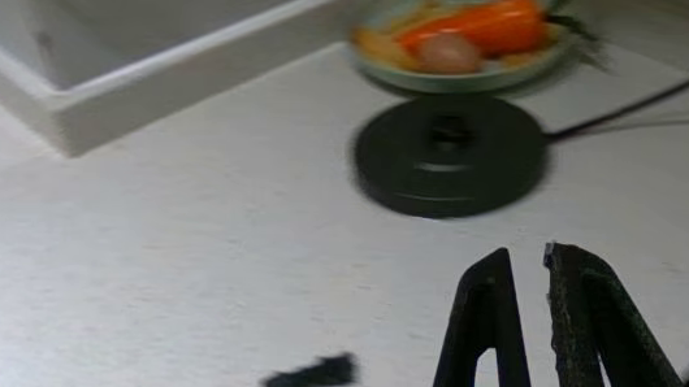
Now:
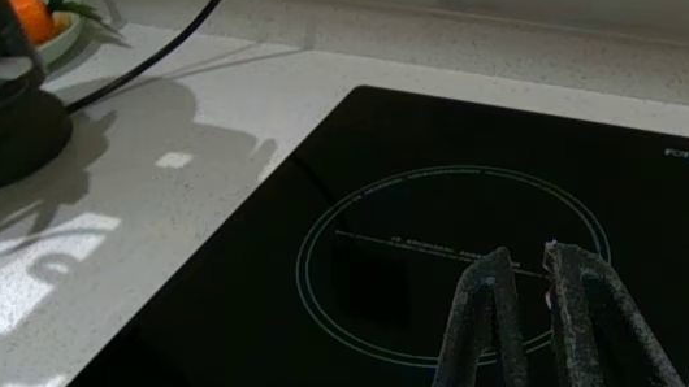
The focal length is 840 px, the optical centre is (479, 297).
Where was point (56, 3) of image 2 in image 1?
[551, 13]
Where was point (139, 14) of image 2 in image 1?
[628, 38]
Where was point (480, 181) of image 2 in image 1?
out of view
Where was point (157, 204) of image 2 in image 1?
[639, 286]
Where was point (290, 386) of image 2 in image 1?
out of view
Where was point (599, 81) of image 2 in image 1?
out of view
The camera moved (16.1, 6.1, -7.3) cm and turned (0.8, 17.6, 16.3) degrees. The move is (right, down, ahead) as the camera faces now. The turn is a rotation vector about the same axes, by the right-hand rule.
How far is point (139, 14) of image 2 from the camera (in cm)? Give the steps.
Match in image 1: (628, 38)
Lens distortion: small
Corrected for the turn = (628, 38) rotated by (-0.8, -17.6, -16.3) degrees = (294, 54)
Disparity in x = 294 - 139 = 155 px
Pixels from centre = 294 - 479 = -185 px
Depth = (focal length · move right - pixels from centre · move ahead) / disparity = (840 · 16.1 - (-185) · (-7.3)) / 155 = (13524 - 1350.5) / 155 = 12173.5 / 155 = 78.5 cm
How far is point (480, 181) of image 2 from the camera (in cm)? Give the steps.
Match in image 1: out of view, so can't triangulate
Depth ≈ 57.7 cm
